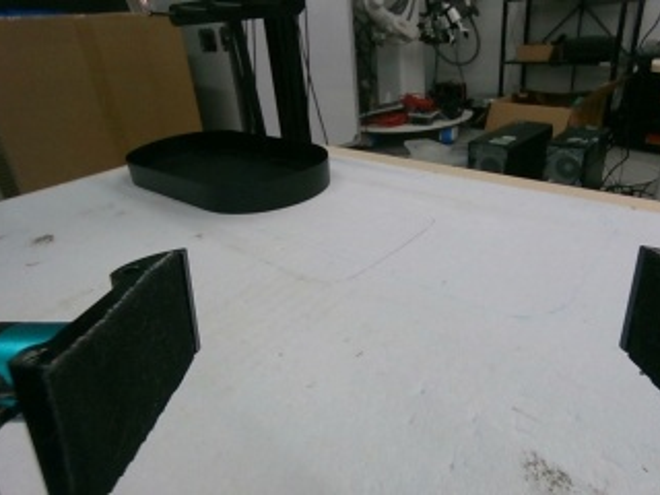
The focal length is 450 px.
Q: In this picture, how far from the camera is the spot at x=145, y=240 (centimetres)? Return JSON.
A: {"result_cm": 41.7}
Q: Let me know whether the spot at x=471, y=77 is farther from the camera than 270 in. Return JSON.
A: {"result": false}
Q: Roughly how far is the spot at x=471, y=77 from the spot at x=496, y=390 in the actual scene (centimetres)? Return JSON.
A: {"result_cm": 335.5}
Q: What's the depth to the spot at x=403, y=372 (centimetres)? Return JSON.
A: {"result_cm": 23.2}
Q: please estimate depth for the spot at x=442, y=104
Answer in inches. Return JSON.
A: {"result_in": 120.0}
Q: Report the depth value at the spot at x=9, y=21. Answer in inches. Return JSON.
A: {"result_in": 64.4}
